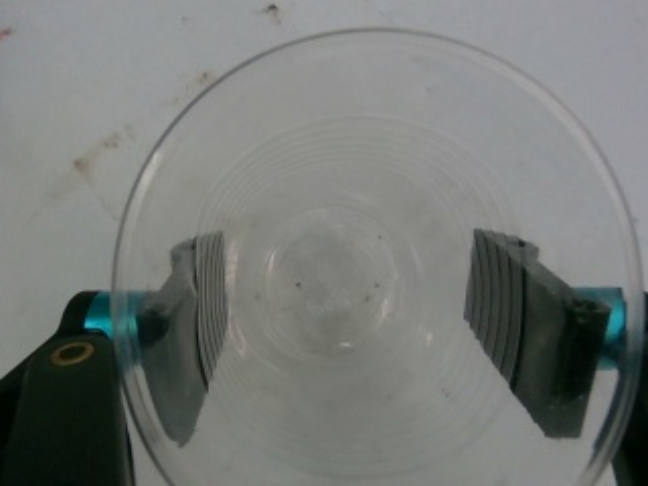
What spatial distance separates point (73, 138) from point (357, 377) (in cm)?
16.1

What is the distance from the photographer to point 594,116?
0.650 feet

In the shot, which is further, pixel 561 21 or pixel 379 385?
pixel 561 21

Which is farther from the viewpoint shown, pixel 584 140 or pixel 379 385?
pixel 584 140

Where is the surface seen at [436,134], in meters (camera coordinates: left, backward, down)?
(-0.048, -0.192, -0.047)

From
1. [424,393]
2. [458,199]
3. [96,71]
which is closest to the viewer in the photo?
[424,393]

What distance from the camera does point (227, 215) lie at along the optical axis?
181 mm

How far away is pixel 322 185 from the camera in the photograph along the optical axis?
7.27 inches

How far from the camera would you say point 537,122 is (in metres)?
0.19

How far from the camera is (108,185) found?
0.19 m

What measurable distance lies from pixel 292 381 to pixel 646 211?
15.8cm

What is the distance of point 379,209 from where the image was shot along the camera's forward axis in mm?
181

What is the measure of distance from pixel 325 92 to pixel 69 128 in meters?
0.12

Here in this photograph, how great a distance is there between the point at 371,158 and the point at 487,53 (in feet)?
0.25

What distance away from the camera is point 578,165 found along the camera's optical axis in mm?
189

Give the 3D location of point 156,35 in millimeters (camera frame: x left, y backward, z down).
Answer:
(82, -210, -102)

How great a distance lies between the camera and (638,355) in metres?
0.07
